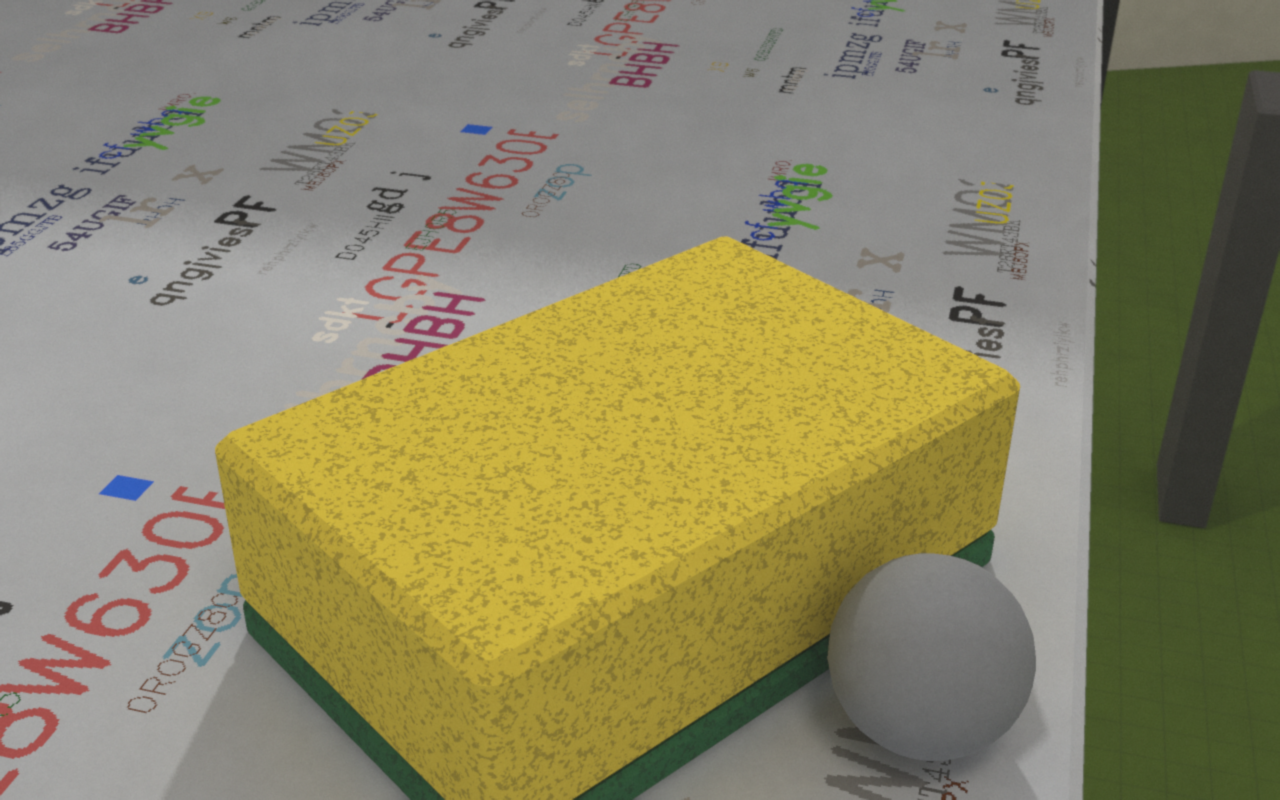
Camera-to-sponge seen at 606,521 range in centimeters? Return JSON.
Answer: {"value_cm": 18.1}
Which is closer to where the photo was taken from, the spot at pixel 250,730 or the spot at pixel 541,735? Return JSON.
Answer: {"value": "spot at pixel 541,735"}
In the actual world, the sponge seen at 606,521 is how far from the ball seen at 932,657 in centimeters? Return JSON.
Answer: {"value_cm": 4.3}
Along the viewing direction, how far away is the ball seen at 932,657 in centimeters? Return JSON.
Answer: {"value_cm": 17.9}
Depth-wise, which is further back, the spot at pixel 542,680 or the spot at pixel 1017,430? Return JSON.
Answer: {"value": "spot at pixel 1017,430"}
